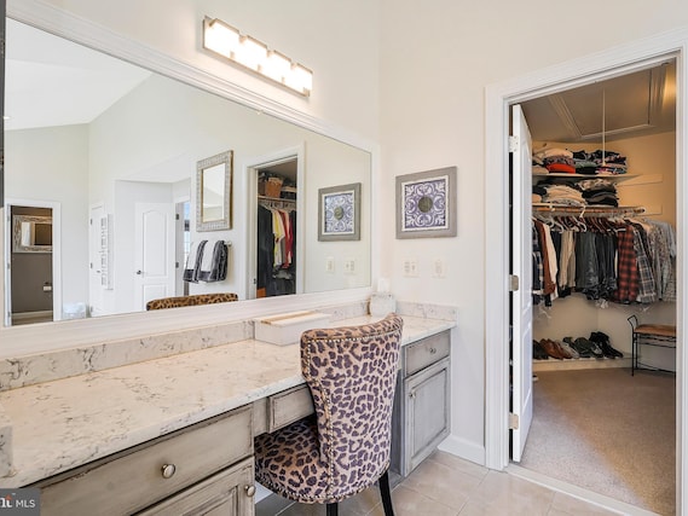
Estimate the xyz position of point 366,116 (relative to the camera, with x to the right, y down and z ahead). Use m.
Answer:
(0.15, -0.95, 2.43)

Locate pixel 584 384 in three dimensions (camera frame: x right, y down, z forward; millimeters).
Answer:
(2198, 1160, 3320)

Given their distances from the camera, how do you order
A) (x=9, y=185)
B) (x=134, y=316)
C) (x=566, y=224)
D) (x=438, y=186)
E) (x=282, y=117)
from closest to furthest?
1. (x=9, y=185)
2. (x=134, y=316)
3. (x=282, y=117)
4. (x=438, y=186)
5. (x=566, y=224)

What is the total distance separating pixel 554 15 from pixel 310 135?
1.39m

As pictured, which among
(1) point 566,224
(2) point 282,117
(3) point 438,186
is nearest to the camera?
(2) point 282,117

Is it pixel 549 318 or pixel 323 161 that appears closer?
pixel 323 161

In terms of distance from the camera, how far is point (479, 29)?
2097 mm

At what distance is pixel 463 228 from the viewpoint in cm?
214

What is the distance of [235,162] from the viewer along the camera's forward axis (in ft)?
5.60

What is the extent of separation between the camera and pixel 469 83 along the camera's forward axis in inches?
83.6

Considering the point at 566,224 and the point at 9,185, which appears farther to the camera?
the point at 566,224

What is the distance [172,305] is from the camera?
4.81ft

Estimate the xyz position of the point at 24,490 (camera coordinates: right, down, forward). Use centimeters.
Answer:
(-59, 43, 66)

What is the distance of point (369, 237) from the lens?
2471mm

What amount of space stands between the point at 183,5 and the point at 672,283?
175 inches

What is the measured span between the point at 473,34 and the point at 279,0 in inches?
43.9

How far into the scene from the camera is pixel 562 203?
11.8 ft

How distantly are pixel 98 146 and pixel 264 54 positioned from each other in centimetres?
87

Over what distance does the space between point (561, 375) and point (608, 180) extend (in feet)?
6.65

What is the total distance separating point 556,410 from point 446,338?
1410mm

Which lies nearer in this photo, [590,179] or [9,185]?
[9,185]

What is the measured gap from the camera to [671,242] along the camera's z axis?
349 centimetres

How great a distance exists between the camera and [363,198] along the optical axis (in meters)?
2.43
